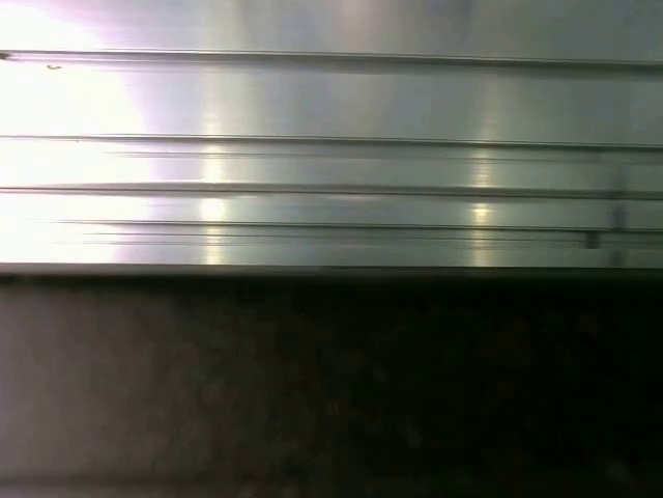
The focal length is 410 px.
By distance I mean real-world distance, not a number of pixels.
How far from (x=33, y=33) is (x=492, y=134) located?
0.726 ft

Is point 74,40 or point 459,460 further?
point 74,40

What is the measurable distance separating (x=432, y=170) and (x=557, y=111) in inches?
2.59

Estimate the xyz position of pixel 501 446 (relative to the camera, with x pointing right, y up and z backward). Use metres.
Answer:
(0.069, -0.078, -0.165)

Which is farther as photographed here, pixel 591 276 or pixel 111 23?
pixel 111 23

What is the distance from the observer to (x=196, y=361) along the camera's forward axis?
6.44 inches

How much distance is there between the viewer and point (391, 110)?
19.4 cm

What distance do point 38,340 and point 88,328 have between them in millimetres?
21

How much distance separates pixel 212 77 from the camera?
0.633ft

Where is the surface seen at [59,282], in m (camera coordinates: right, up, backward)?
(-0.110, -0.011, -0.164)

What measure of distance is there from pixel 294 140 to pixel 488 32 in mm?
105

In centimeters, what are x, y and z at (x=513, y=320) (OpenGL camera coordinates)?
(7.4, -2.7, -16.6)

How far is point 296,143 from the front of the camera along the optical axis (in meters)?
0.197

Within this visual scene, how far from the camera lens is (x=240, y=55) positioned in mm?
192

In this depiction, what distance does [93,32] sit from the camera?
0.625ft

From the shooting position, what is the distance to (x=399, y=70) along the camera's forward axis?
19.3 centimetres

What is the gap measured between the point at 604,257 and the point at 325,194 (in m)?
0.125

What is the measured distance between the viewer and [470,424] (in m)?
0.165

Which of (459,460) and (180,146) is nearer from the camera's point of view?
(459,460)

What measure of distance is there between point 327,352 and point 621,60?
19.2cm

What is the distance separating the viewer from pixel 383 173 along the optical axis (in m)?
0.197
